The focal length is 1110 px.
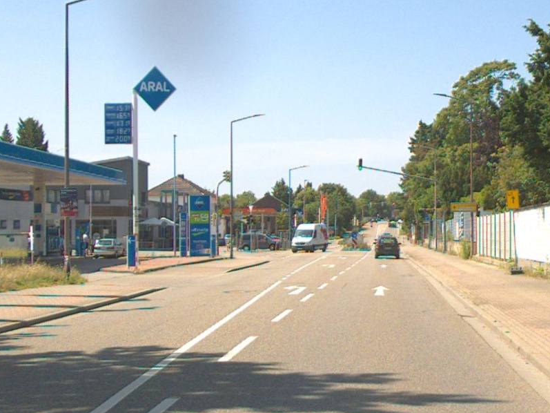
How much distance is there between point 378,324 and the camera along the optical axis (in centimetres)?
1898

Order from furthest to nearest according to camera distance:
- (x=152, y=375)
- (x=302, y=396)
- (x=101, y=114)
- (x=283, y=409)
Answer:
1. (x=101, y=114)
2. (x=152, y=375)
3. (x=302, y=396)
4. (x=283, y=409)

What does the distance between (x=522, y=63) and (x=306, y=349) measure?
716 inches

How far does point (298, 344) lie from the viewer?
15351 millimetres

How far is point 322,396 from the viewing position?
10495 mm

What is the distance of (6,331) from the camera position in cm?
1873

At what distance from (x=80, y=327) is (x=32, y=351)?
163 inches

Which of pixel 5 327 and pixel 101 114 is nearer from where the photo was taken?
pixel 5 327

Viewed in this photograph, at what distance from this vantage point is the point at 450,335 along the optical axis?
17.2 metres

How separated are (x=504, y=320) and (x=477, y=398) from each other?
28.8 feet

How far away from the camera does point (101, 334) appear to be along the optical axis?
1805 cm

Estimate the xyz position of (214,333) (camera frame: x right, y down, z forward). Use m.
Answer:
(-0.92, 1.88, 17.32)

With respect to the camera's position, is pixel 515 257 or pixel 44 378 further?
pixel 515 257

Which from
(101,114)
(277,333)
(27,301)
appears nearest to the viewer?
(277,333)

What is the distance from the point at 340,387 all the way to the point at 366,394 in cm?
51

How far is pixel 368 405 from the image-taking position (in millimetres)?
9913

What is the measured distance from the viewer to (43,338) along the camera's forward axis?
17738mm

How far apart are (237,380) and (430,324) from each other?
8.20 m

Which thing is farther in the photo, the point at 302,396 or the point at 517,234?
the point at 517,234

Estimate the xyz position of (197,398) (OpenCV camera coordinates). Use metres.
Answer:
(-0.71, 1.69, 10.36)

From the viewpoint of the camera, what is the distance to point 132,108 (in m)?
54.5

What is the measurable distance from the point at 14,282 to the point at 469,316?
15180mm

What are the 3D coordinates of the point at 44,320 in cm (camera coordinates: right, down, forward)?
(-431, 203, 2142)
